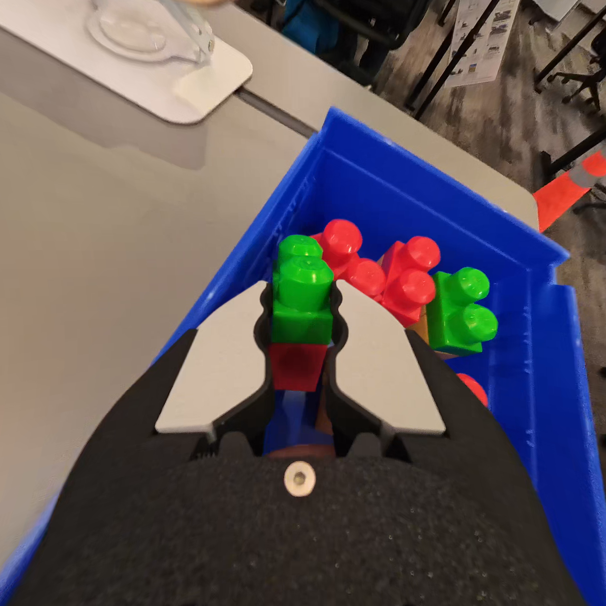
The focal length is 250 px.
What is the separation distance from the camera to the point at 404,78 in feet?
6.548

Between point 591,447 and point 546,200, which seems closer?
point 591,447

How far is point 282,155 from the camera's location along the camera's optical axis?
0.957 feet

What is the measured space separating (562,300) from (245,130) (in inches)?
13.17

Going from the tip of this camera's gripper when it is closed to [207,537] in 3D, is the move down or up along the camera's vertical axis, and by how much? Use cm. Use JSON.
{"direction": "down", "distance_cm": 4.8}

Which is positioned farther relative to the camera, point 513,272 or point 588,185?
point 588,185

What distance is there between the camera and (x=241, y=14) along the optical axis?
14.59 inches

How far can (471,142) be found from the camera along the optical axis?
6.317 ft

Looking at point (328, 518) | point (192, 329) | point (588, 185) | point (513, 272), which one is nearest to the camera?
point (328, 518)

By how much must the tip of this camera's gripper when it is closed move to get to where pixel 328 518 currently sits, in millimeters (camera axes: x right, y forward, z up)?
(5, -99, -47)

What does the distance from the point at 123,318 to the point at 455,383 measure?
205 mm

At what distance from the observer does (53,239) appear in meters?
0.189

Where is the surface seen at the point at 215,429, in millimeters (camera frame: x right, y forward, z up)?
(-21, 62, -31)

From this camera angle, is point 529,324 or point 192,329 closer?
point 192,329

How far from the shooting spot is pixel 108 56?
0.263 m

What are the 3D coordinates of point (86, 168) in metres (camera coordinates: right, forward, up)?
(-0.184, 0.216, 0.114)

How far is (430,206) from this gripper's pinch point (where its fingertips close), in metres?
0.139

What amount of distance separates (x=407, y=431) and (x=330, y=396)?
0.021 m

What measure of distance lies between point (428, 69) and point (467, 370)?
2.442m

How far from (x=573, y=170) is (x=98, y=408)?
185.0 centimetres

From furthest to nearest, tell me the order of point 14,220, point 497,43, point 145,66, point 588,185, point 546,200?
point 497,43 > point 546,200 > point 588,185 > point 145,66 > point 14,220

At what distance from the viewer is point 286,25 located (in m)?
1.533

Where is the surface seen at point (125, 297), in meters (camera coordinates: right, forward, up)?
(-0.131, 0.189, 0.004)

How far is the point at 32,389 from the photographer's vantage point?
0.505ft

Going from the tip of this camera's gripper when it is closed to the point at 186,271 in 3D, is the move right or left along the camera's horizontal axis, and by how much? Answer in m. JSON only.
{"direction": "left", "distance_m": 0.095}

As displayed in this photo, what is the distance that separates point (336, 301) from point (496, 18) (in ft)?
7.400

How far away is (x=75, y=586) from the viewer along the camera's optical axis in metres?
0.037
